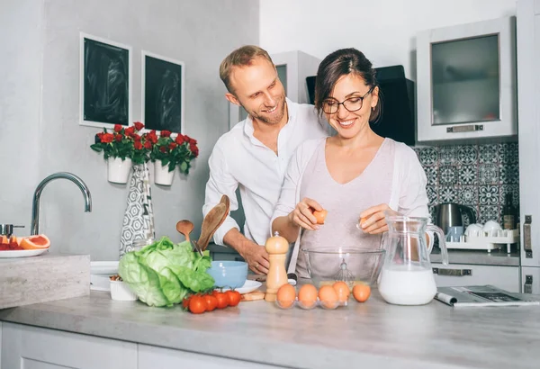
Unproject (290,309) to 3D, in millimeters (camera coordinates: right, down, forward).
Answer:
(44, 273, 1262)

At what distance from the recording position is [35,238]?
1558mm

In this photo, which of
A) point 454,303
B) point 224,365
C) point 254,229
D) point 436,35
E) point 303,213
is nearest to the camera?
point 224,365

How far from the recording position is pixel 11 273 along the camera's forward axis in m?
1.35

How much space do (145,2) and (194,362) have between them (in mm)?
2345

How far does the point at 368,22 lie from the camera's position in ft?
11.4

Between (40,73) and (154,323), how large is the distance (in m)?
1.65

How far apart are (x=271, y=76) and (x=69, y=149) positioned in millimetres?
1012

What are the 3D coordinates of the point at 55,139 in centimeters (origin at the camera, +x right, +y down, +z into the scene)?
(-91, -19, 246)

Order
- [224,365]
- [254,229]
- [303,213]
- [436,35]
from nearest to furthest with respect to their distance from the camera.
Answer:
1. [224,365]
2. [303,213]
3. [254,229]
4. [436,35]

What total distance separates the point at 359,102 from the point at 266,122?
578 mm

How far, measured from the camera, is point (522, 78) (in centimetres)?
271

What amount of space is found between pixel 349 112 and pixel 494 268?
1.30 m

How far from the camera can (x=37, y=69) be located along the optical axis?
2418 millimetres

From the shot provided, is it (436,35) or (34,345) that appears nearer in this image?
(34,345)

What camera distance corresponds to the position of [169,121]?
10.1 ft

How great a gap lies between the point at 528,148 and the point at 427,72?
0.67 m

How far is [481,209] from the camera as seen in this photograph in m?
3.14

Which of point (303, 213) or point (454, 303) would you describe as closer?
point (454, 303)

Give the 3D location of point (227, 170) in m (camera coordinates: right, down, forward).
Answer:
(-0.18, -0.06, 2.43)

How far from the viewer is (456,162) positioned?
322cm

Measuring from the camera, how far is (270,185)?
7.81 ft

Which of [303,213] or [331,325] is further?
[303,213]
